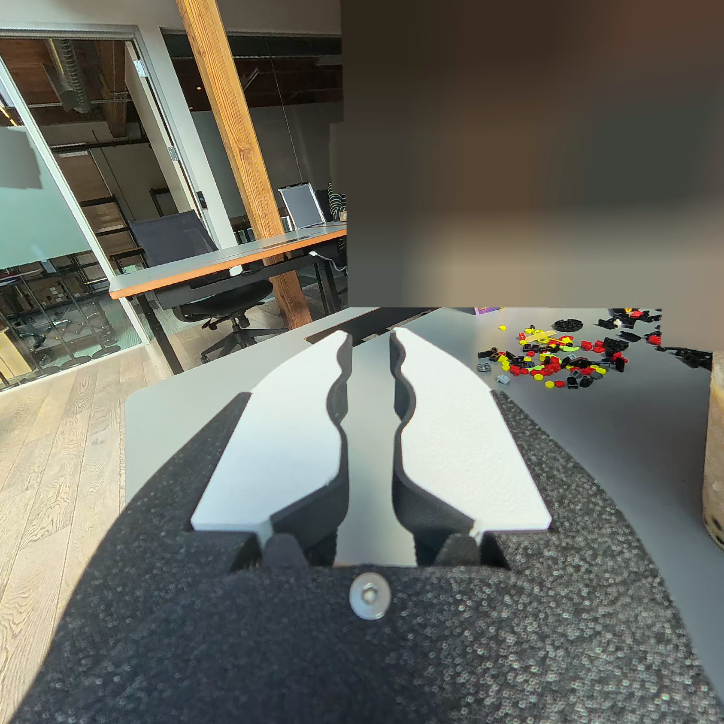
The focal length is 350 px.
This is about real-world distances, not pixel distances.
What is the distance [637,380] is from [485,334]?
183mm

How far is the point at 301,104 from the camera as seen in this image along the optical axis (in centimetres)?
365.3

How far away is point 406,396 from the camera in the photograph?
97mm

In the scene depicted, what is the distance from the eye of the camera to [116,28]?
8.978 feet

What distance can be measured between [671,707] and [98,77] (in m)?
4.69

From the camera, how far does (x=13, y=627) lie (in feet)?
3.48

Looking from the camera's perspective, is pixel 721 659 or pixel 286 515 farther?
pixel 721 659

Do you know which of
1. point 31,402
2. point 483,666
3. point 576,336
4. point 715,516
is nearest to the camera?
point 483,666

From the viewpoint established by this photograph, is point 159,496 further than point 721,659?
No

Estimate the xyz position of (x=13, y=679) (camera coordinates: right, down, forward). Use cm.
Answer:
(-88.8, 81.4, 92.9)

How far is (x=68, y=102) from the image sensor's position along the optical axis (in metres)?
3.19

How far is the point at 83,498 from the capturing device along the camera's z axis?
60.29 inches

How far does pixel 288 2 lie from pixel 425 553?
15.598ft

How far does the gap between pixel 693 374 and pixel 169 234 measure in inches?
103.65

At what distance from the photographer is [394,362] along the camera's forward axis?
0.12 m

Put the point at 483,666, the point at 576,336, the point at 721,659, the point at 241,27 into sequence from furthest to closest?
the point at 241,27 → the point at 576,336 → the point at 721,659 → the point at 483,666

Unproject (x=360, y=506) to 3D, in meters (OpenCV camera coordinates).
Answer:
(0.000, 0.106, 0.254)

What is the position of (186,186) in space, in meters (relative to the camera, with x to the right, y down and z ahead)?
(-1.668, -1.676, 3.344)

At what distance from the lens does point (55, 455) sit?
1909 millimetres

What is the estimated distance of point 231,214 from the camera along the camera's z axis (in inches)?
141.73

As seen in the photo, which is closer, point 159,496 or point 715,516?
point 159,496

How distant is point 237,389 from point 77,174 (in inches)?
147.60

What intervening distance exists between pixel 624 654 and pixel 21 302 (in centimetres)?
413.0
